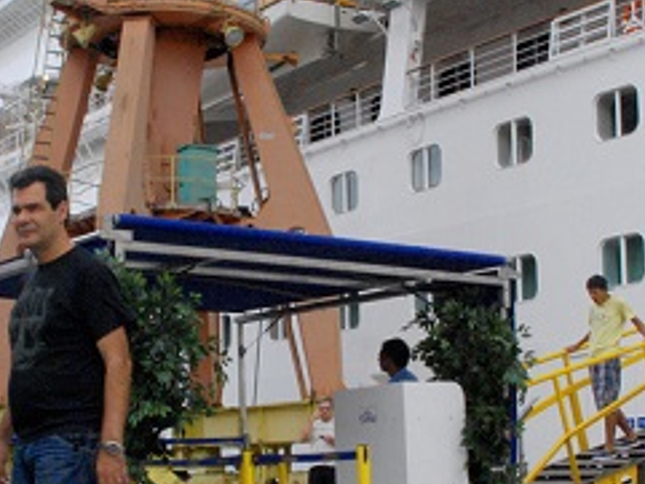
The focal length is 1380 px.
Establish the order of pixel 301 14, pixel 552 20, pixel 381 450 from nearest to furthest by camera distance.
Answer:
pixel 381 450, pixel 552 20, pixel 301 14

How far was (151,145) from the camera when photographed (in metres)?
20.1

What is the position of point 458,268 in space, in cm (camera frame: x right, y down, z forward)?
(94, 19, 962)

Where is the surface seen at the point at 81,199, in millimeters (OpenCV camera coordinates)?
(-5097, -908, 28906)

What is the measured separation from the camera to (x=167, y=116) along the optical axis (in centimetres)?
2010

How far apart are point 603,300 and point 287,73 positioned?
601 inches

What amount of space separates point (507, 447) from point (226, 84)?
19.0m

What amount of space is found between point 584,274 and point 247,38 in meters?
6.09

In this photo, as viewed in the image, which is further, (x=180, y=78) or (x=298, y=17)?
(x=298, y=17)

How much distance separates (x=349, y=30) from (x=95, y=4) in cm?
644

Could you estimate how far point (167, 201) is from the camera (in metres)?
19.6

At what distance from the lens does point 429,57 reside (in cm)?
2435

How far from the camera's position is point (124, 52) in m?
19.5

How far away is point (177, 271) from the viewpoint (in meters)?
8.21

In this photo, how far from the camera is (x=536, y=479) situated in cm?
1106

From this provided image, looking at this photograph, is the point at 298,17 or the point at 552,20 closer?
the point at 552,20

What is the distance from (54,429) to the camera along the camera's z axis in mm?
4520

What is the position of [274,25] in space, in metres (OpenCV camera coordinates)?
(-0.86, -3.80, 24.39)

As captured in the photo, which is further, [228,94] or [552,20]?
[228,94]

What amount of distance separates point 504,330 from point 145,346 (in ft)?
9.14

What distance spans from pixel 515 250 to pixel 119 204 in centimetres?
553

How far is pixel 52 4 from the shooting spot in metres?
19.8

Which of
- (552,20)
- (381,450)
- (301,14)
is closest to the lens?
(381,450)
